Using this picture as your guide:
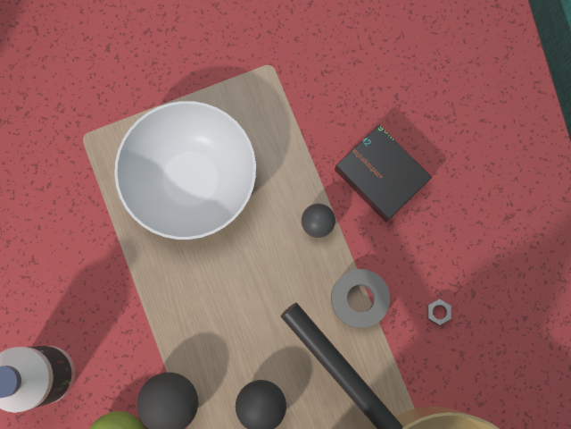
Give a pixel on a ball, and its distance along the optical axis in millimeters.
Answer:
[167,401], 793 millimeters

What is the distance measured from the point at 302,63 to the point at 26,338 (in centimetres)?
46.1

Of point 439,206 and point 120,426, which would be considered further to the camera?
point 439,206

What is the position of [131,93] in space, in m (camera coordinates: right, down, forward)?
(-0.188, -0.147, 0.916)

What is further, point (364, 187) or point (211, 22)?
point (211, 22)

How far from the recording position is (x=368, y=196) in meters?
0.868

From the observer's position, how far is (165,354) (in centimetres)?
86.6

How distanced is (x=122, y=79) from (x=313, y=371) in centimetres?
41.9

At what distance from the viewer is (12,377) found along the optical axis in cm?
72.4

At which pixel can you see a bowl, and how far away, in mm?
(185,170), 896 mm

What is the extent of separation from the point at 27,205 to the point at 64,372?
0.208 metres

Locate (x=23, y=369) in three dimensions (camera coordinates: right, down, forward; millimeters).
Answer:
(-260, 154, 746)

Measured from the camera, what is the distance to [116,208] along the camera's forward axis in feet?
2.929

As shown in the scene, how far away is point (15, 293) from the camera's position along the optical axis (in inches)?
34.52

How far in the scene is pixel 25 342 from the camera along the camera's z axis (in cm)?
86.8

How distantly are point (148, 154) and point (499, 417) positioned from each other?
50.7 cm

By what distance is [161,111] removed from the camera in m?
0.863

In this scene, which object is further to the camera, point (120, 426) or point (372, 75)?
point (372, 75)

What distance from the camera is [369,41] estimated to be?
3.041 feet
